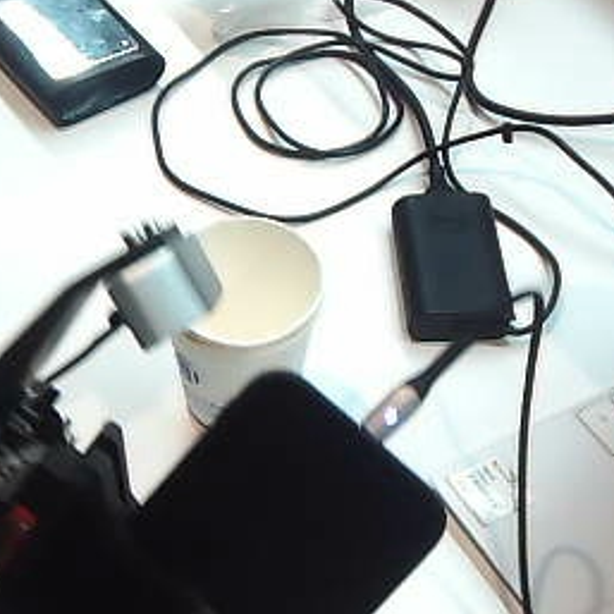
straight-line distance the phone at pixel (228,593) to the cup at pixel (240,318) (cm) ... 15.3
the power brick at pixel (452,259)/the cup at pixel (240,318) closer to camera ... cup
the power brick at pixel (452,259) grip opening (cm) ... 5.4
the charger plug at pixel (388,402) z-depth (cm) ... 51.0
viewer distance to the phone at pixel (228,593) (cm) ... 37.1
